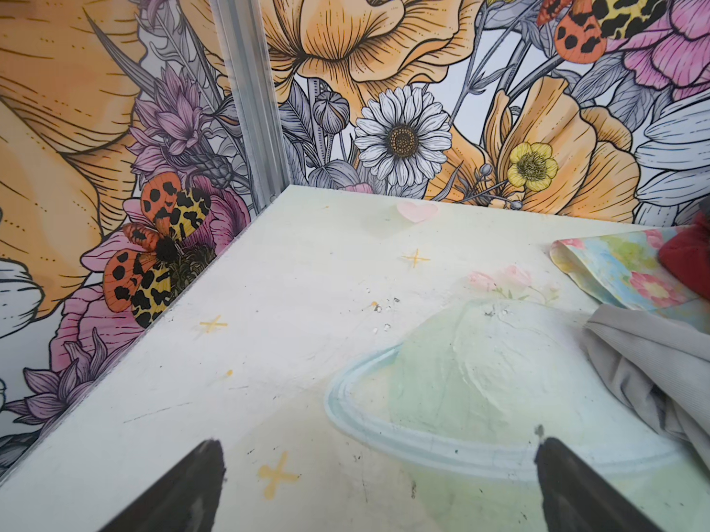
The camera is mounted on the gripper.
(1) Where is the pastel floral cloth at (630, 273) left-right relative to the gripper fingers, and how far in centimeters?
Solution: Right 23.7cm
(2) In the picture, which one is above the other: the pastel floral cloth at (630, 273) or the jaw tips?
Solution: The pastel floral cloth at (630, 273)
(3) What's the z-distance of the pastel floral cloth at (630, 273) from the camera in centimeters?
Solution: Around 30.2cm
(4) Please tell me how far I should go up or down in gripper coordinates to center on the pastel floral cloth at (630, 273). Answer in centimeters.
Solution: Down 4.5cm
